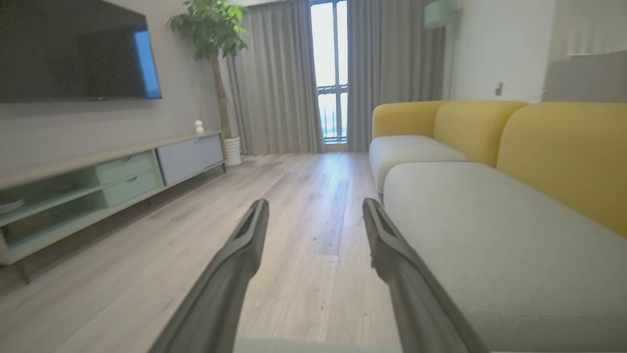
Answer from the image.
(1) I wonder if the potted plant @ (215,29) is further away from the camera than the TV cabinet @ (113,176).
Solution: yep
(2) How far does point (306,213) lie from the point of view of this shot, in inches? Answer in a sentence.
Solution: Relative to the camera, point (306,213) sits at a depth of 66.8 inches.
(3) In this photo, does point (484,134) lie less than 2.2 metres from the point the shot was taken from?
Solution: yep
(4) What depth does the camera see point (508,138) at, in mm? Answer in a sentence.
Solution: The distance between the lens and point (508,138) is 1241 millimetres.
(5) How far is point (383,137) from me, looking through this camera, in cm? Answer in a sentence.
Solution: Point (383,137) sits 238.0 centimetres from the camera.
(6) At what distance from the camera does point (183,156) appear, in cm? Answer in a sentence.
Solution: Point (183,156) lies at roughly 213.0 centimetres from the camera.
